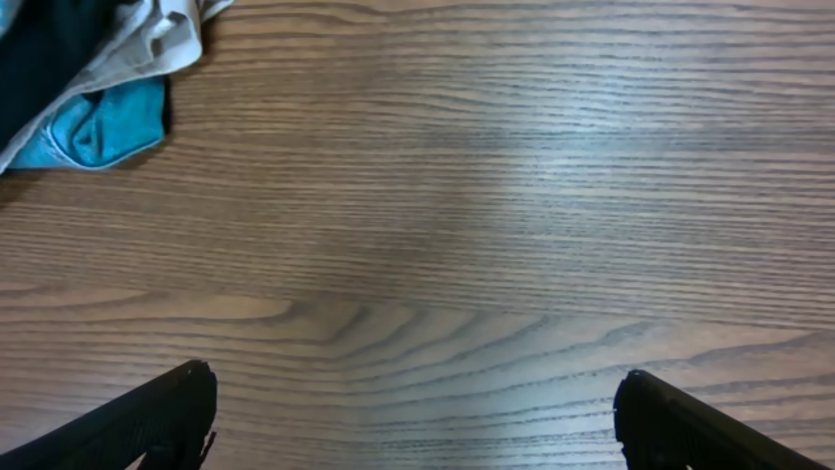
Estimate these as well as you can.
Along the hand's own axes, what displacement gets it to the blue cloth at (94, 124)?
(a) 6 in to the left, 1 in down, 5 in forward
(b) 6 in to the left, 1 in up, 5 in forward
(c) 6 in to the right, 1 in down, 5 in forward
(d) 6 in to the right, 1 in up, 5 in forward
(b) 6 in to the left, 1 in up, 5 in forward
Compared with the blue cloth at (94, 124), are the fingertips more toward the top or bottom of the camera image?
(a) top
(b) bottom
(b) bottom
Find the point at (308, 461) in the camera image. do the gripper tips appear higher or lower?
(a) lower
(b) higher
(b) higher
